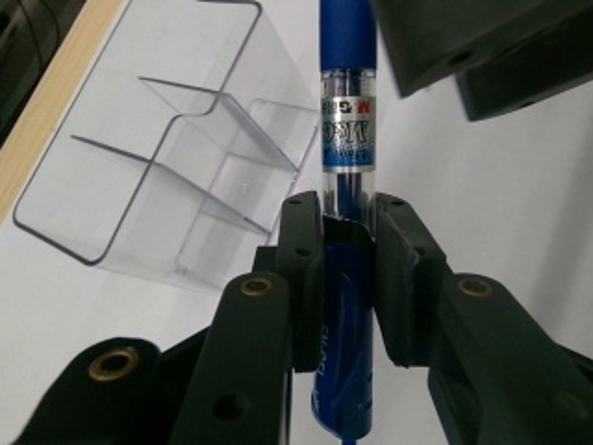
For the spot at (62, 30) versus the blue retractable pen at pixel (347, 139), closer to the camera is the blue retractable pen at pixel (347, 139).
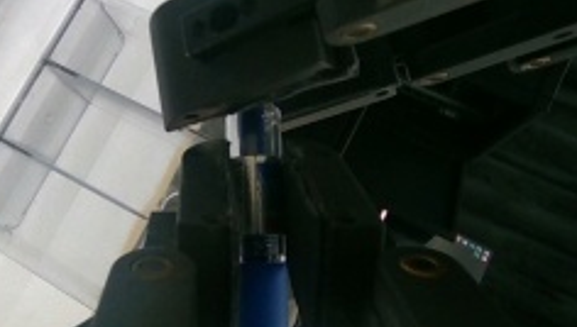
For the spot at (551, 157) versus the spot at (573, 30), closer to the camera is the spot at (573, 30).
